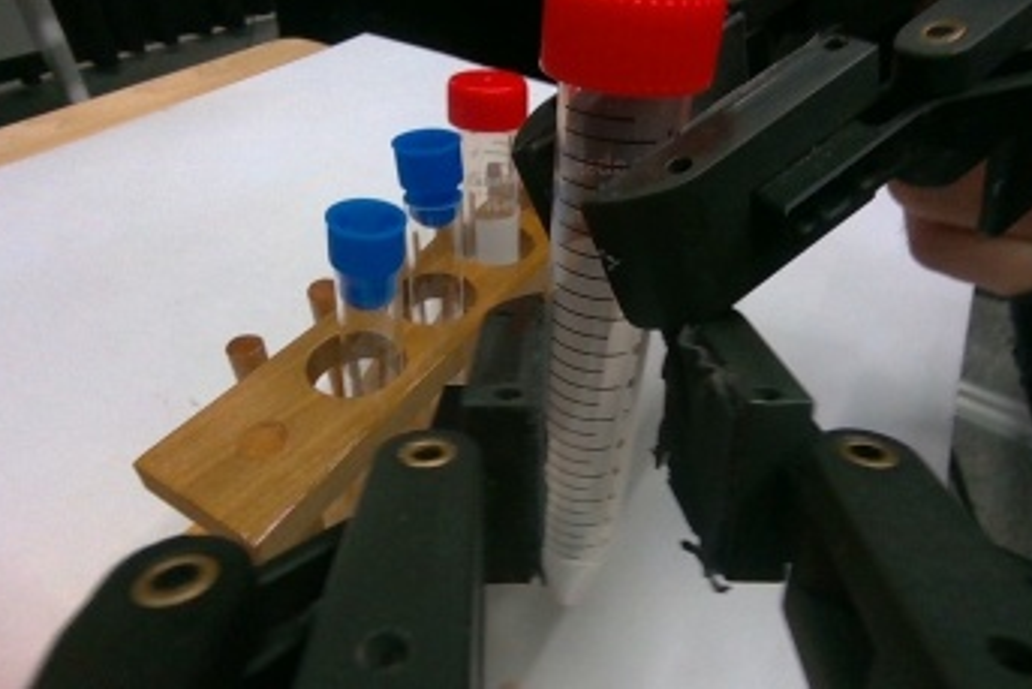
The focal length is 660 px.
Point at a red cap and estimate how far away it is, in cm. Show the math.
Position in the image: (633, 19)
Edges: (543, 31), (720, 31)
Size in the image = 720 − 543 = 177 px
Actual size ≈ 2.1 cm
Distance from the camera = focal length × actual size / size in the image = 660 × 2.1 / 177 = 7.8 cm
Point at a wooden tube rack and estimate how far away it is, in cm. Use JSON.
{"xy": [266, 455], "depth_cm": 13.1}
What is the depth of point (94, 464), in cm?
22.7
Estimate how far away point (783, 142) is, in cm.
7.9
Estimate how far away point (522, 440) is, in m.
0.074
